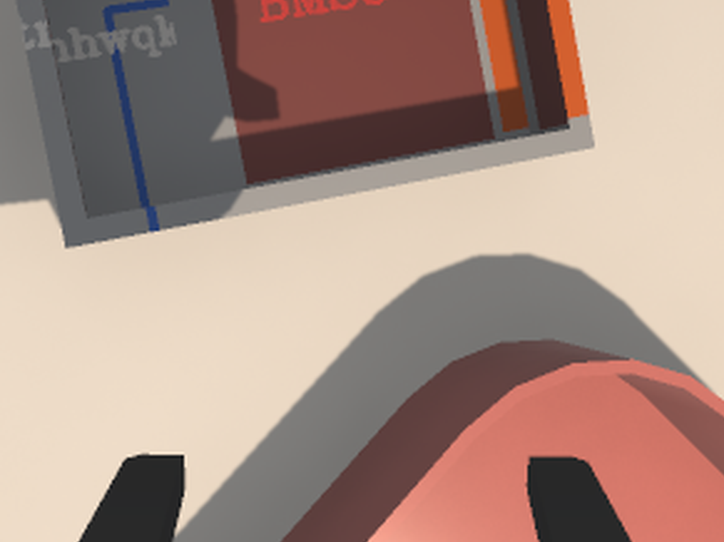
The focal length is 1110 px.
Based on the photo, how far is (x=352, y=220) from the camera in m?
0.225

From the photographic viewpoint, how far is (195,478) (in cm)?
22.0

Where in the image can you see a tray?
(294,33)

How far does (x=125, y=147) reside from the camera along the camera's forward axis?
0.211 meters

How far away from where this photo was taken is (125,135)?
0.211 metres

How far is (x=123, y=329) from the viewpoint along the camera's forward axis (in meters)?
0.215
